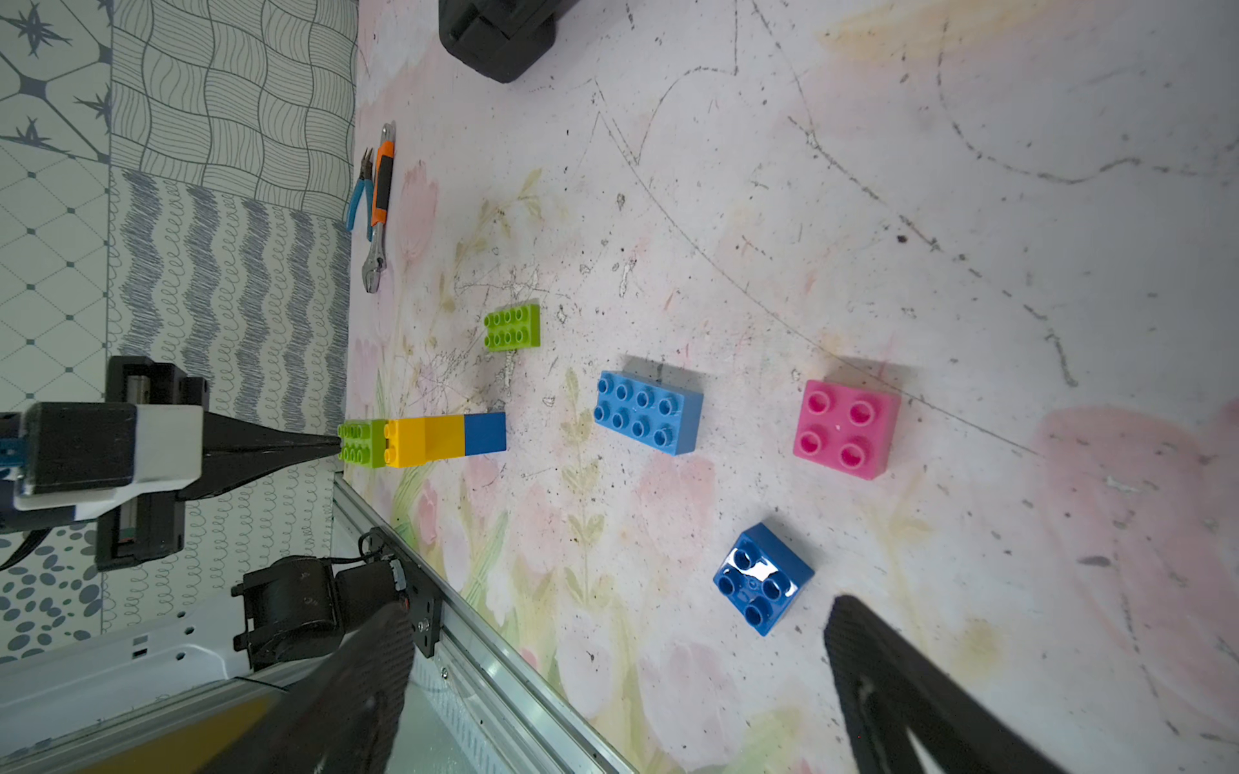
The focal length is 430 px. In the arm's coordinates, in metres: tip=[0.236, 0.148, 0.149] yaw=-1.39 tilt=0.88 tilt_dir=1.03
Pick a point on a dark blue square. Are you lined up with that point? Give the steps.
Dark blue square: at (761, 576)
Going straight down, the gripper lands at: (823, 516)
Gap right in the picture: about -0.022 m
Gap up in the picture: about -0.025 m
Picture right, in the arm's axes = (cos(yaw), sin(yaw)) = (cos(-1.39), sin(-1.39)) = (0.180, -0.984)
Picture up, in the arm's axes = (-sin(yaw), cos(yaw)) = (0.984, 0.180)
Move = gap right * picture right + gap up * picture up = -0.022 * (0.180, -0.984) + (-0.025) * (0.984, 0.180) = (-0.029, 0.017) m
Goal = tip + move = (0.236, 0.148) + (-0.029, 0.017) = (0.207, 0.165) m
Distance to move = sqrt((-0.029)^2 + 0.017^2) = 0.034 m
Lined up (within 0.02 m)? 0.034 >= 0.02, so no
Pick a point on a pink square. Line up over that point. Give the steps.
Pink square: at (845, 429)
Going straight down, the gripper lands at: (823, 516)
Gap right in the picture: about 0.016 m
Gap up in the picture: about 0.038 m
Picture right, in the arm's axes = (cos(yaw), sin(yaw)) = (cos(-1.39), sin(-1.39)) = (0.180, -0.984)
Picture up, in the arm's axes = (-sin(yaw), cos(yaw)) = (0.984, 0.180)
Move = gap right * picture right + gap up * picture up = 0.016 * (0.180, -0.984) + 0.038 * (0.984, 0.180) = (0.040, -0.009) m
Goal = tip + move = (0.236, 0.148) + (0.040, -0.009) = (0.276, 0.139) m
Distance to move = sqrt(0.040^2 + (-0.009)^2) = 0.041 m
Already lined up (within 0.02 m)? 0.041 >= 0.02, so no
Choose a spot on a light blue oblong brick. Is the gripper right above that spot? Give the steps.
Light blue oblong brick: at (646, 412)
Going straight down, the gripper lands at: (823, 516)
Gap right in the picture: about -0.087 m
Gap up in the picture: about 0.044 m
Picture right, in the arm's axes = (cos(yaw), sin(yaw)) = (cos(-1.39), sin(-1.39)) = (0.180, -0.984)
Picture up, in the arm's axes = (-sin(yaw), cos(yaw)) = (0.984, 0.180)
Move = gap right * picture right + gap up * picture up = -0.087 * (0.180, -0.984) + 0.044 * (0.984, 0.180) = (0.028, 0.094) m
Goal = tip + move = (0.236, 0.148) + (0.028, 0.094) = (0.264, 0.242) m
Distance to move = sqrt(0.028^2 + 0.094^2) = 0.098 m
Lined up (within 0.02 m)? 0.098 >= 0.02, so no
